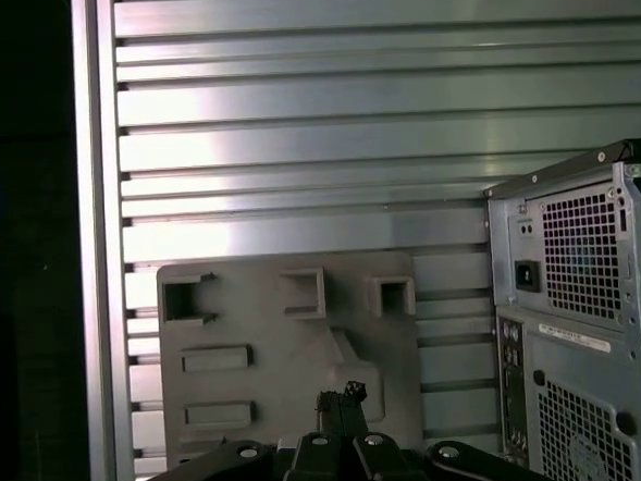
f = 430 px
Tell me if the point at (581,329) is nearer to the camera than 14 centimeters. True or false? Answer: false
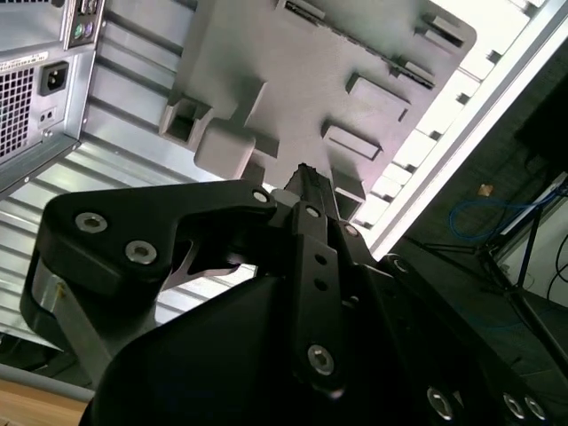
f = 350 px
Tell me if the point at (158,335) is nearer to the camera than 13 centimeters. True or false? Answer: true
